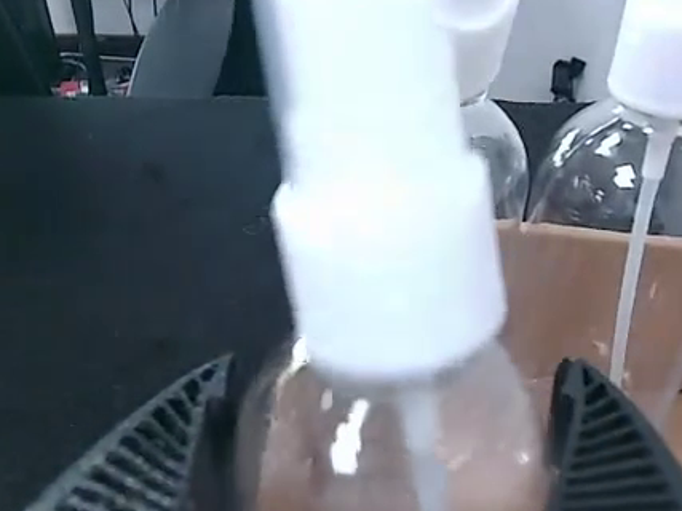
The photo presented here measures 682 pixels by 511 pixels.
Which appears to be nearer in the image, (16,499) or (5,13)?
(16,499)

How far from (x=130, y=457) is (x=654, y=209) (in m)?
0.106

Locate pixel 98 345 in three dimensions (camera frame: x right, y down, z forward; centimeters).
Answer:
(-7.3, 2.7, 21.7)

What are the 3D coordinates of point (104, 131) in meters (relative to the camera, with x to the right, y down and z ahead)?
(-0.098, -0.052, 0.300)

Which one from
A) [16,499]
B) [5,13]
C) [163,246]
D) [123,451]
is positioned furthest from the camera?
[5,13]

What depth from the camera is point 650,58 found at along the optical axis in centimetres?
12.4

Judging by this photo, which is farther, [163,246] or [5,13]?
[5,13]

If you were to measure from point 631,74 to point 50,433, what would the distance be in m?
0.165

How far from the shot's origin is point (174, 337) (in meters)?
0.219

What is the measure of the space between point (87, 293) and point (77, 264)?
0.050 feet

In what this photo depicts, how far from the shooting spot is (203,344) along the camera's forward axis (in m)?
0.218

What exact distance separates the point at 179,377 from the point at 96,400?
2.3cm

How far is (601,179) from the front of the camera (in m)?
0.142

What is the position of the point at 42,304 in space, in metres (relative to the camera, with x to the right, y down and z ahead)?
(-0.095, 0.015, 0.229)

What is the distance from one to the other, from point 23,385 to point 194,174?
4.19 inches

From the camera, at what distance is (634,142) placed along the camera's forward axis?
13.5 centimetres

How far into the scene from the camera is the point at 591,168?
5.56 inches

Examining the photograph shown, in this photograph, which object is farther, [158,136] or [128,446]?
[158,136]

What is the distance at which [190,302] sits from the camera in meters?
0.230

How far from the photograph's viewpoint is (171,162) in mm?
286

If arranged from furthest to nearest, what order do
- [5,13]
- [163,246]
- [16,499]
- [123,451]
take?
[5,13] > [163,246] > [16,499] > [123,451]

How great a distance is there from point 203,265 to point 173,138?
0.079 m

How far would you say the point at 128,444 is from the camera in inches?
3.95
